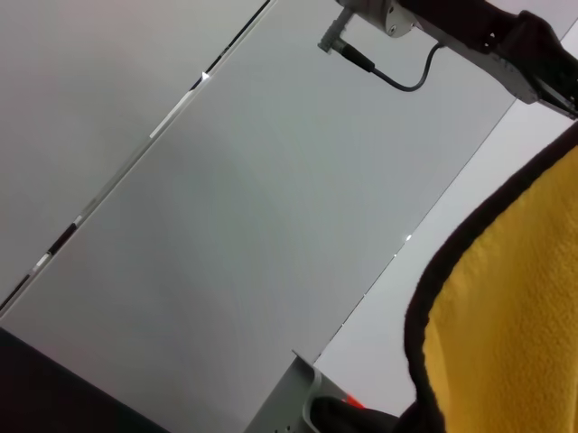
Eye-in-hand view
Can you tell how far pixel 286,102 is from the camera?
729mm
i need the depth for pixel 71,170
607mm
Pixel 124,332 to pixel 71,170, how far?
200mm
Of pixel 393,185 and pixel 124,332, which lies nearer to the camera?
Pixel 124,332
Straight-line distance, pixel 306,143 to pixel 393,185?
164mm
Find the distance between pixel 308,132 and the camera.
750mm
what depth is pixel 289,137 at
737mm
